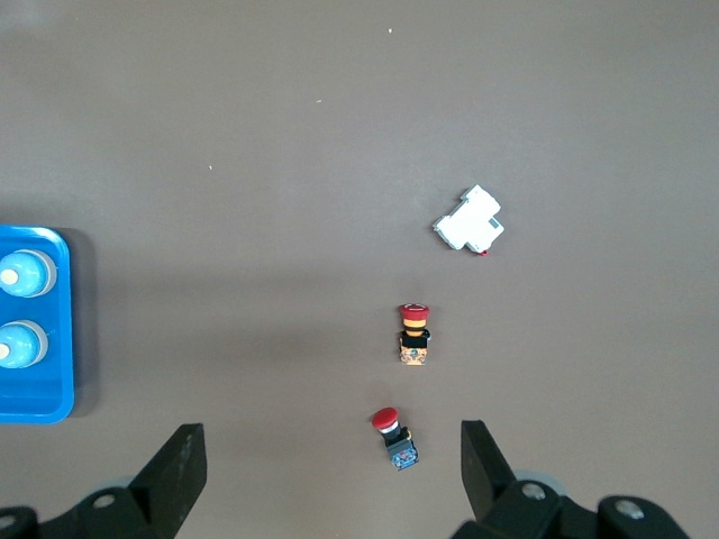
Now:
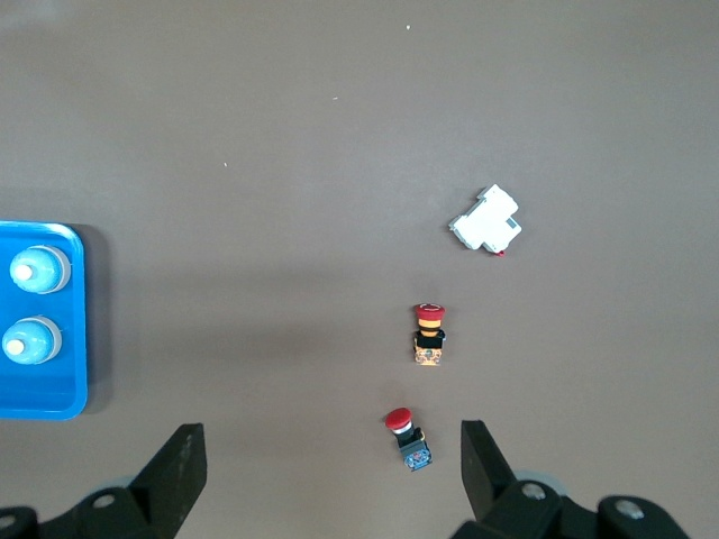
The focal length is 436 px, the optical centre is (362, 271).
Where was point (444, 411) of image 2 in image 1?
[430, 410]
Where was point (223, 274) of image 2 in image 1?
[209, 276]
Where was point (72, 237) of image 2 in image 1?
[58, 241]
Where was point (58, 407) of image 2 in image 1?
[45, 410]
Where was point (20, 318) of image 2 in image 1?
[6, 322]
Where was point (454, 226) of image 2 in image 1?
[437, 226]
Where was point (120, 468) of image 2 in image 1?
[109, 471]
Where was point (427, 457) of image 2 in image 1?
[414, 456]
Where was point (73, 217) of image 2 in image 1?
[59, 221]
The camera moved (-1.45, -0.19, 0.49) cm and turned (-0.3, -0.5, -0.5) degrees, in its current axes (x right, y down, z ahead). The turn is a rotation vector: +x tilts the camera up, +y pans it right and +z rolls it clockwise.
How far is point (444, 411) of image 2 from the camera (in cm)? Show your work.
In image 1: (430, 410)
Lens distortion: small
Corrected for the turn = (430, 410) rotated by (0.3, 0.5, 0.5) degrees = (433, 408)
Disparity in x = 433 - 444 = -11 px
Pixels from centre = 433 - 362 = 71 px
Depth = (focal length × move right - pixels from centre × move ahead) / disparity = (436 × (-1.45) - 71 × 0.49) / (-11) = (-632.2 - 34.79) / (-11) = -666.99 / (-11) = 60.6 cm
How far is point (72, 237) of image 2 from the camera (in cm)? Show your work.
In image 1: (58, 241)
Lens distortion: small
Corrected for the turn = (58, 241) rotated by (0.3, 0.5, 0.5) degrees = (64, 236)
Disparity in x = 64 - 72 = -8 px, too small to triangulate
Estimated depth ≈ 54.6 cm
